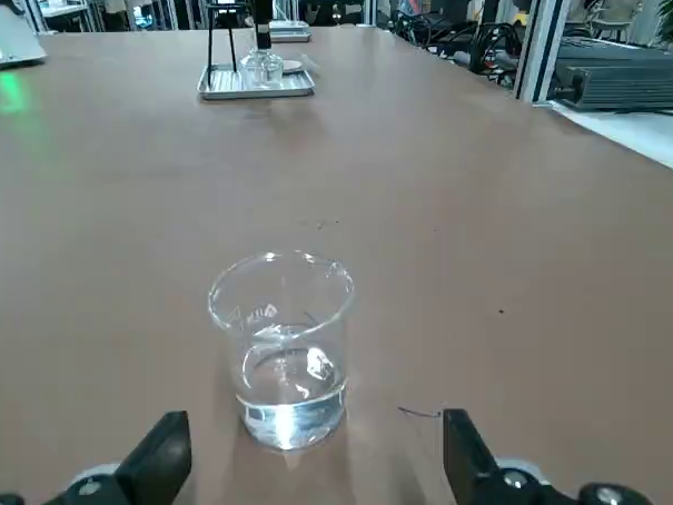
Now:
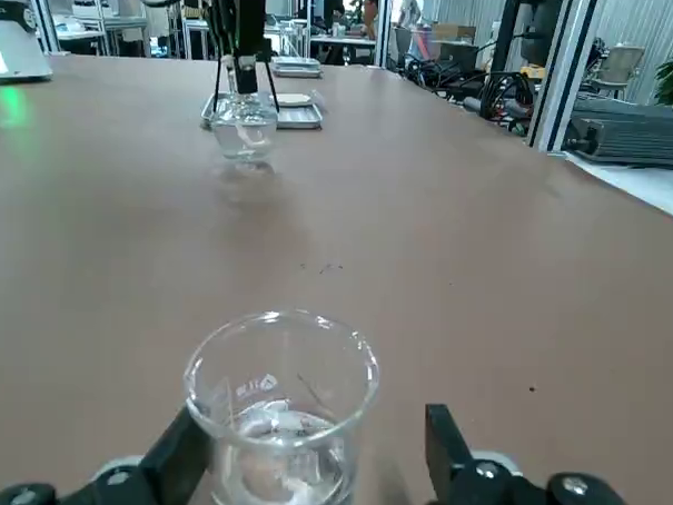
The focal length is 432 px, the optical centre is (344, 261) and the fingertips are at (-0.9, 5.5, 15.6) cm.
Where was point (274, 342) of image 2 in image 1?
[274, 279]
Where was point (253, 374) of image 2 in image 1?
[258, 303]
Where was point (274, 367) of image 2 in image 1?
[275, 299]
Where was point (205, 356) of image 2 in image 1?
[222, 286]
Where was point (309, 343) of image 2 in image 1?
[302, 278]
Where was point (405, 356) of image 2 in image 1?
[393, 294]
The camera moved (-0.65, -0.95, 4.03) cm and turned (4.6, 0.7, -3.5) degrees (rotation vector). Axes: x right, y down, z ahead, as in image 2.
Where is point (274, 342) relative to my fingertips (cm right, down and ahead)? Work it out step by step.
Match in image 1: (274, 279)
Lens distortion: small
Corrected for the turn = (274, 279) rotated by (-4.6, -0.7, 3.5) degrees = (266, 309)
Shift in y = 309 - 342 = -33 px
Pixels from centre = 309 - 261 = 48 px
Depth = (focal length * move down - pixels from centre * move ahead) / shift = (432 * (-0.95) - 48 * 4.03) / (-33) = (-410.4 - 193.44) / (-33) = -603.84 / (-33) = 18.3 cm
Right of the camera = (x - centre x) * depth / focal length = (274 - 344) * 18.3 / 432 = -3.0 cm
Down from the camera = (y - centre y) * depth / focal length = (342 - 261) * 18.3 / 432 = 3.4 cm
From the fingertips = (right, down, depth) - fingertips = (-3.0, 3.4, 18.3) - (-0.9, 5.5, 15.6) = (-2.1, -2.1, 2.7) cm
Between the fingers? no
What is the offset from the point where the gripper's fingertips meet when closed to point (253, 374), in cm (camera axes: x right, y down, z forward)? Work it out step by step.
Match in image 1: (258, 303)
Lens distortion: small
Corrected for the turn = (258, 303) rotated by (-4.6, -0.7, 3.5) degrees = (248, 333)
Shift in y = 333 - 374 = -41 px
Pixels from centre = 333 - 261 = 72 px
Depth = (focal length * move down - pixels from centre * move ahead) / shift = (432 * (-0.95) - 72 * 4.03) / (-41) = (-410.4 - 290.16) / (-41) = -700.56 / (-41) = 17.1 cm
Right of the camera = (x - centre x) * depth / focal length = (253 - 344) * 17.1 / 432 = -3.6 cm
Down from the camera = (y - centre y) * depth / focal length = (374 - 261) * 17.1 / 432 = 4.5 cm
From the fingertips = (right, down, depth) - fingertips = (-3.6, 4.5, 17.1) - (-0.9, 5.5, 15.6) = (-2.7, -1.0, 1.5) cm
Between the fingers? no
